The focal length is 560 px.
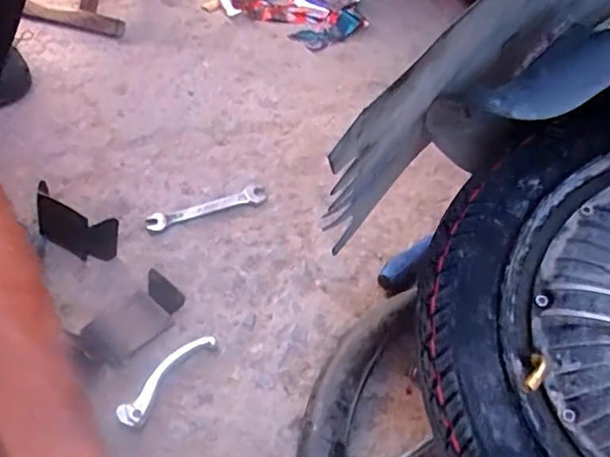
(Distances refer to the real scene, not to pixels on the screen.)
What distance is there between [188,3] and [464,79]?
85.3 centimetres

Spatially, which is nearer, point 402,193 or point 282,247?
point 282,247

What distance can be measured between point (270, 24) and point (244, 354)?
0.709 m

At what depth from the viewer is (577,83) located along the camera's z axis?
34.6 centimetres

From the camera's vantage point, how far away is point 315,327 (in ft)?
1.910

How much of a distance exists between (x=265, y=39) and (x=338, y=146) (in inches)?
31.10

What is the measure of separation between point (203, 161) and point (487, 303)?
50.9cm

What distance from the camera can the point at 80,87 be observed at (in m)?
0.872

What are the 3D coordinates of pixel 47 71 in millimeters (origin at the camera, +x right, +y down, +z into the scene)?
(-418, -256, 897)

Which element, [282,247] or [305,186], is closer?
[282,247]

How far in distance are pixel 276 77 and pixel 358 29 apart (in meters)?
0.238

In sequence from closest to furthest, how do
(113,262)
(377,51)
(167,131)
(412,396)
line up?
1. (412,396)
2. (113,262)
3. (167,131)
4. (377,51)

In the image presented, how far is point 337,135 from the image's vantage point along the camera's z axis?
0.802 metres

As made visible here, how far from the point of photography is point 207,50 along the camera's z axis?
985 millimetres

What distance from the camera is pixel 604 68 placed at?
0.350 metres

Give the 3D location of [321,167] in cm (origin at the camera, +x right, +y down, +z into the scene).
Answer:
(2.2, -8.3, 75.7)

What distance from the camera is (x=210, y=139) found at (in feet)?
2.639

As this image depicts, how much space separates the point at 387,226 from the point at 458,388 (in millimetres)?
378

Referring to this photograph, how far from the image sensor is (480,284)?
1.167 feet

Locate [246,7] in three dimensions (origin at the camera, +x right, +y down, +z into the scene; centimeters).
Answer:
(-11.4, -43.2, 108.7)

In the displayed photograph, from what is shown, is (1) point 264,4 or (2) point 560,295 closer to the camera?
(2) point 560,295

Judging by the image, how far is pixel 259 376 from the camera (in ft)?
1.791

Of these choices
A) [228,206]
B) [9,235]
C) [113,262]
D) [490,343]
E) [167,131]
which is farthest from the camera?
[167,131]
